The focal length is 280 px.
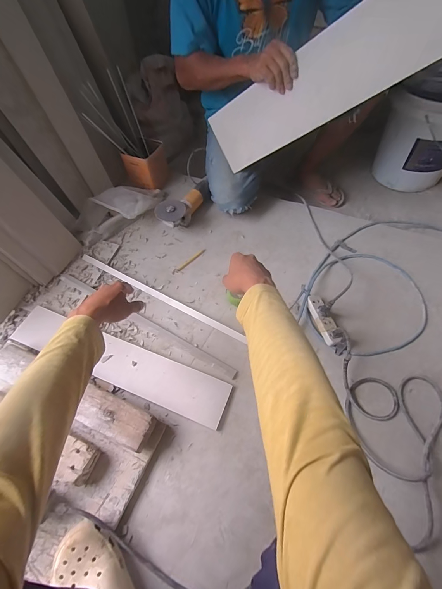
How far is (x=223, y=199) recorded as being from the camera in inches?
35.19

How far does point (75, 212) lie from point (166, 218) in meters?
0.309

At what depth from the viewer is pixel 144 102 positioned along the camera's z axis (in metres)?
1.161

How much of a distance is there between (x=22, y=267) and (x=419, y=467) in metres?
1.083

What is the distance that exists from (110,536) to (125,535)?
4.0cm

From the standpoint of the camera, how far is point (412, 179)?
3.494 feet

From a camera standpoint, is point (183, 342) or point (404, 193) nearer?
point (183, 342)

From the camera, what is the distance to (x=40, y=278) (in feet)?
2.759

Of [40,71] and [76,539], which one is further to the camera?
[40,71]

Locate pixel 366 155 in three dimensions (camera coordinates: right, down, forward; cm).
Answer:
(57.9, -55.1, 112.9)

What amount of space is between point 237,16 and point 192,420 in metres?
1.007

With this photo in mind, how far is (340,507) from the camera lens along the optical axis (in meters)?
0.197

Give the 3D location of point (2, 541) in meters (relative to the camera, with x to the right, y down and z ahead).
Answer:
(-0.167, 0.189, 0.217)

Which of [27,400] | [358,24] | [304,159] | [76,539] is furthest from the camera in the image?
[304,159]

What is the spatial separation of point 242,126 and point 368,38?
33.0cm

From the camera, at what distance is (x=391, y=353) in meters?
0.719

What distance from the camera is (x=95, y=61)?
0.860m

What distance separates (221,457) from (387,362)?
463 millimetres

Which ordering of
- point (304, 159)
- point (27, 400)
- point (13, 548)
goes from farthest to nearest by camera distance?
1. point (304, 159)
2. point (27, 400)
3. point (13, 548)

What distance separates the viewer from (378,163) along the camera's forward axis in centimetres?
111.0

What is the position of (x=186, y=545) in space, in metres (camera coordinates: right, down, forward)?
(-0.067, 0.482, 0.547)

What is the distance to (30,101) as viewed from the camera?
30.13 inches

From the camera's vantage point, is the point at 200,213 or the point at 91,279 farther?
the point at 200,213
